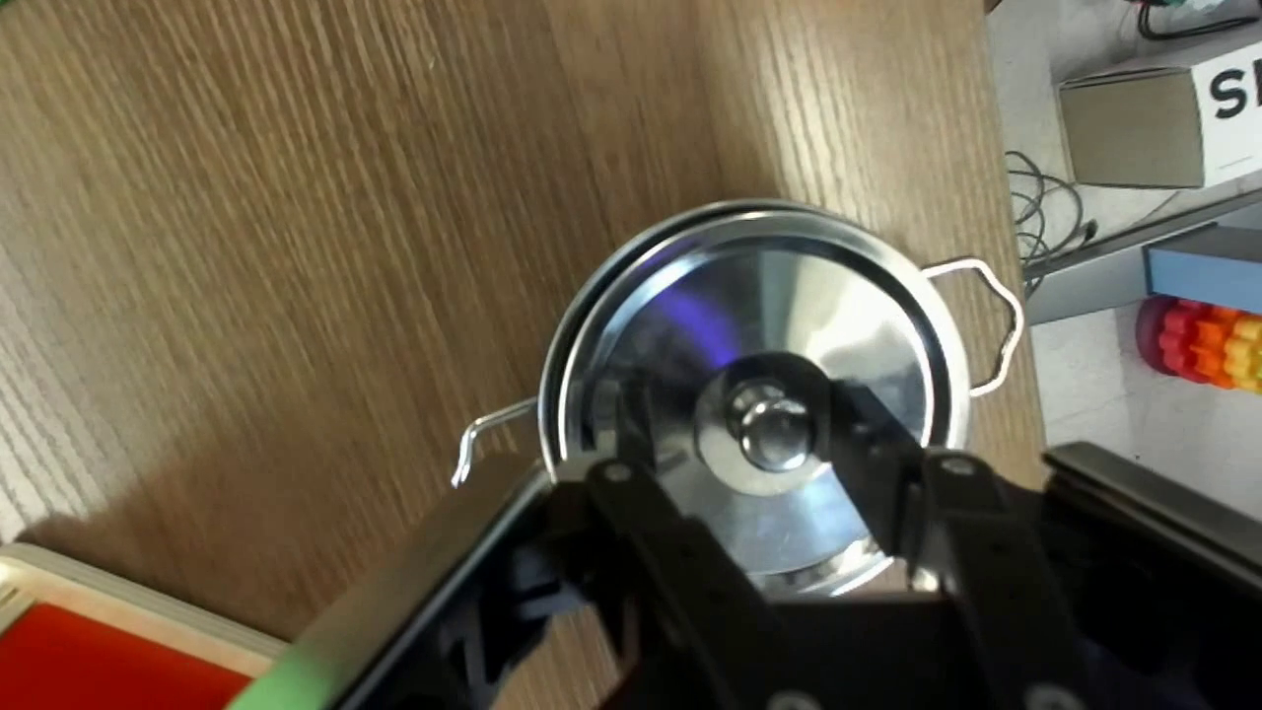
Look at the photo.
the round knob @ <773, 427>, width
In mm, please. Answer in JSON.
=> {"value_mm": 16}
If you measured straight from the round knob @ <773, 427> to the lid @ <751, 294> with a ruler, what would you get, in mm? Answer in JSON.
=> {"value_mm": 31}
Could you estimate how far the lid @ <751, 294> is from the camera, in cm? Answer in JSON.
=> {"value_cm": 16.9}
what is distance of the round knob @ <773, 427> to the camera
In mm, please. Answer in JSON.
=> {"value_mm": 161}
